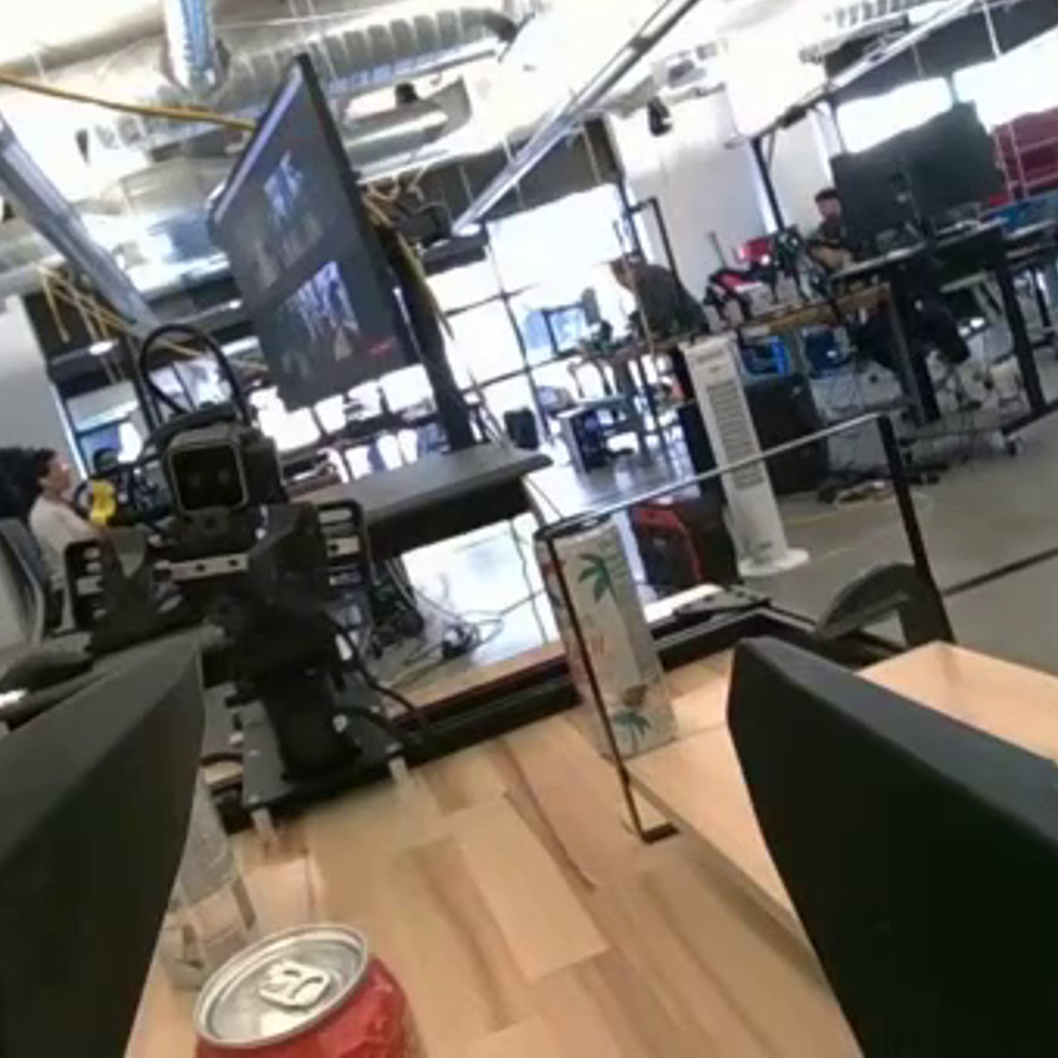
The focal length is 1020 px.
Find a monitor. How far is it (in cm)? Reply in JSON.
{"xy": [290, 228], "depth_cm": 128.7}
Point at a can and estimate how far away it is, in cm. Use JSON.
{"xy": [306, 997], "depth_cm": 28.4}
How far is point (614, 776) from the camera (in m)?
0.641
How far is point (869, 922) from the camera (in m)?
0.083
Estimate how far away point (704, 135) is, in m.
5.301
